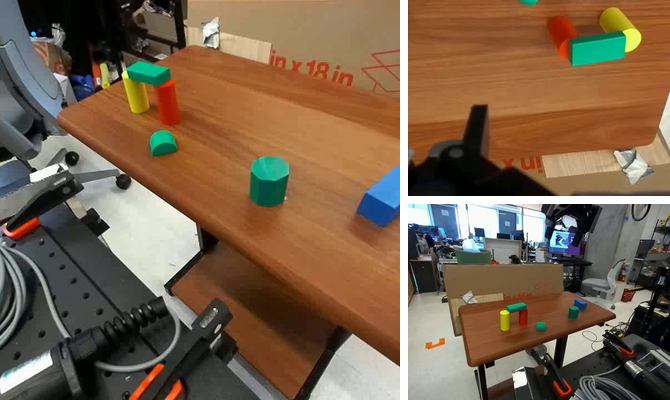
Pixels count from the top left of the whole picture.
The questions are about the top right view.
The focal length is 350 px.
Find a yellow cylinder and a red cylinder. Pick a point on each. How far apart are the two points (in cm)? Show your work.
Yellow cylinder: at (618, 20), depth ~ 42.7 cm
Red cylinder: at (562, 29), depth ~ 41.9 cm
Difference in the image plane ~ 7.0 cm
Depth difference = 42.7 - 41.9 = 0.8 cm
Distance = sqrt(difference in the image plane**2 + depth difference**2) = sqrt(7.0**2 + 0.8**2) = 7.0 cm
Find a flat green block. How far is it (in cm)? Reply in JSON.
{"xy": [597, 49], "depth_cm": 38.8}
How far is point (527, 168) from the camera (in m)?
0.58
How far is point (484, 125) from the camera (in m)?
0.14
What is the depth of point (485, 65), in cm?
46.5
